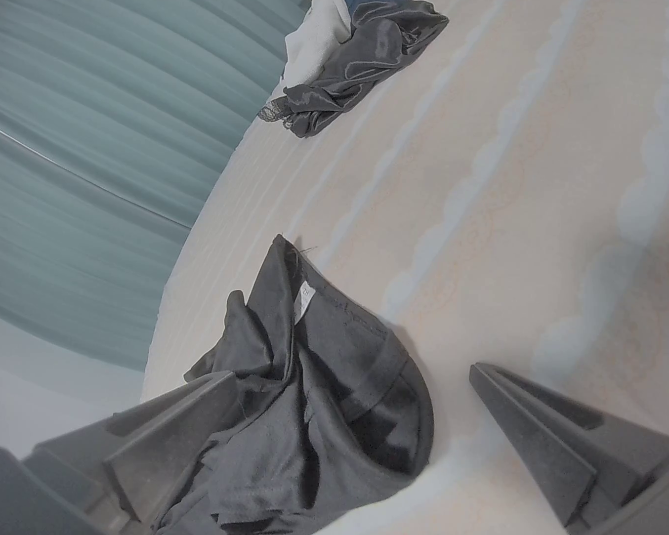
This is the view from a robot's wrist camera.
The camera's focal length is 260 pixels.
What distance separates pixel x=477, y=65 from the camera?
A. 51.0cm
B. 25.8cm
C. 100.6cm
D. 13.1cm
D. 13.1cm
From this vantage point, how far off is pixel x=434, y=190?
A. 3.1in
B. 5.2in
B. 5.2in
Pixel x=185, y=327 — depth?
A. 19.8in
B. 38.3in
A. 19.8in
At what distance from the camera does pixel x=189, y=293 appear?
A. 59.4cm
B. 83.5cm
A. 59.4cm
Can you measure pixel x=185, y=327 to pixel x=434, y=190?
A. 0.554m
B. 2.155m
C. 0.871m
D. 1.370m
A. 0.554m
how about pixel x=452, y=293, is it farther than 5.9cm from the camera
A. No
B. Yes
B. Yes
